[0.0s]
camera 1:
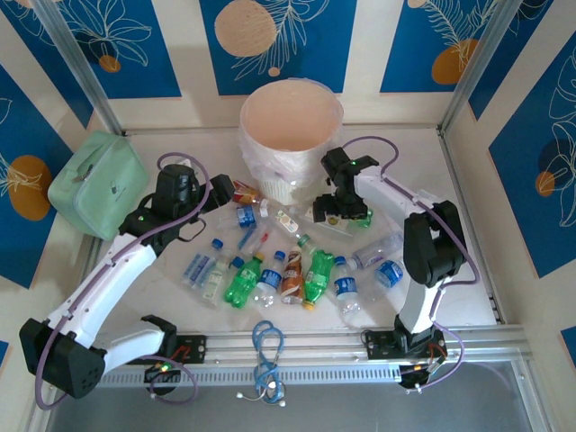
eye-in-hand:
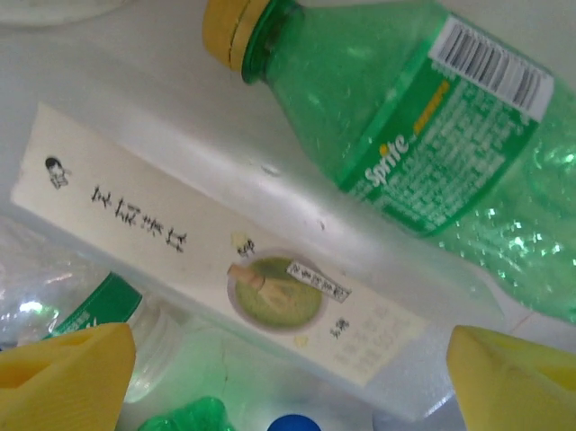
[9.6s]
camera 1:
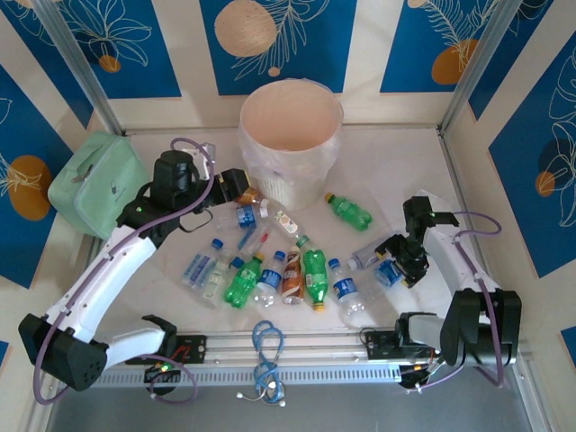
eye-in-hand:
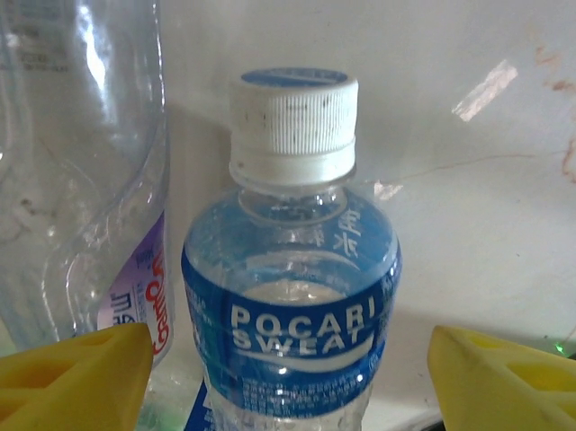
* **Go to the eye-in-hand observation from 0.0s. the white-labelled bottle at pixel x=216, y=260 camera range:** 10.4 centimetres
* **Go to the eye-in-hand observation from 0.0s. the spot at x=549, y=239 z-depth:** 9.1 centimetres
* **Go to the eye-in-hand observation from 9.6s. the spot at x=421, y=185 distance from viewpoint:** 12.5 centimetres
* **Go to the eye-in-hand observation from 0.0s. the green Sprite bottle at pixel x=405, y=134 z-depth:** 8.8 centimetres
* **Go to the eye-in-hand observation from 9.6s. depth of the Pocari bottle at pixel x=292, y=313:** 7.7 centimetres
